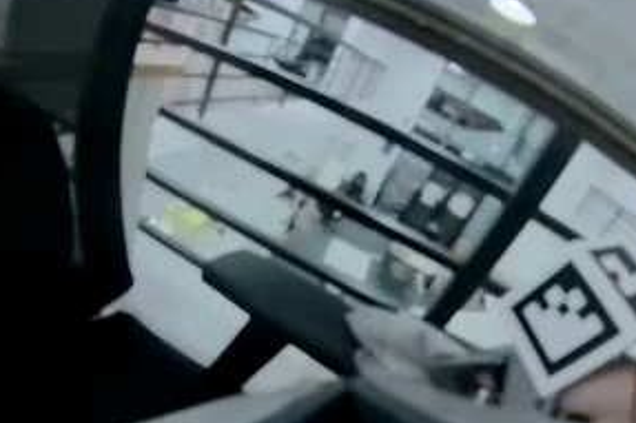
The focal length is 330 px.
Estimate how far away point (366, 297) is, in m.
0.749
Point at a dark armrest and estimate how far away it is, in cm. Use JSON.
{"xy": [284, 304], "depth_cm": 33.4}
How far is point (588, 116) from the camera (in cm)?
47.1
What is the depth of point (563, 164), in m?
0.526
